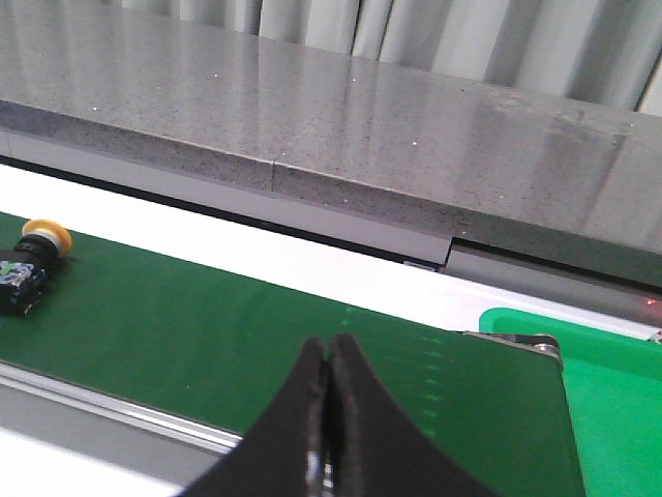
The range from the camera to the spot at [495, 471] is 31 cm.
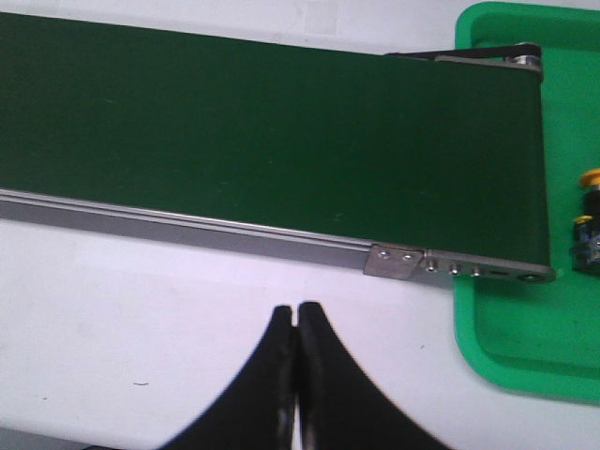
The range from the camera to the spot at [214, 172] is 32 cm.
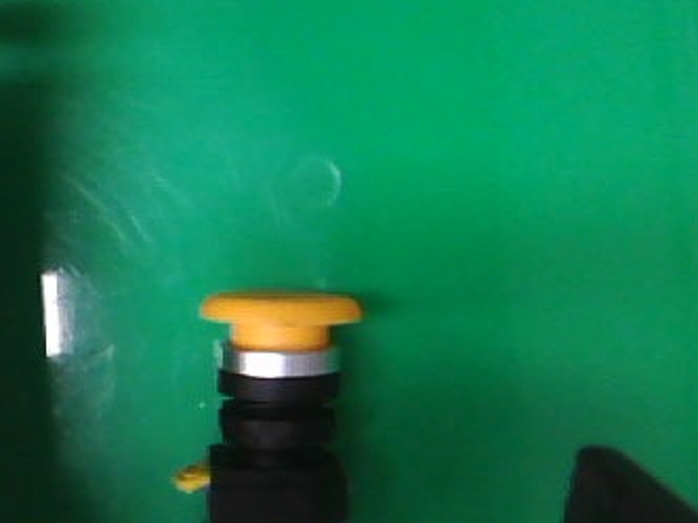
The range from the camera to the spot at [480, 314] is 28 cm.
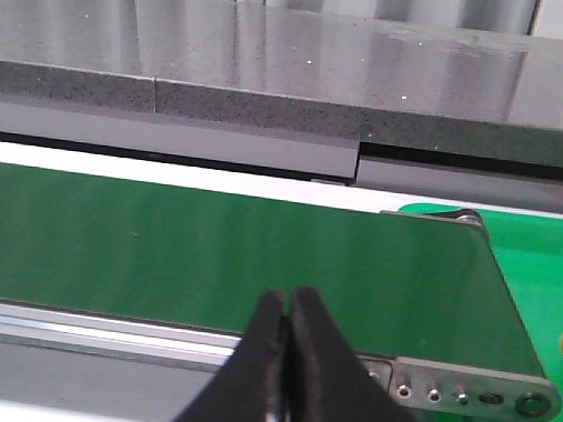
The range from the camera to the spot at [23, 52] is 60 cm.
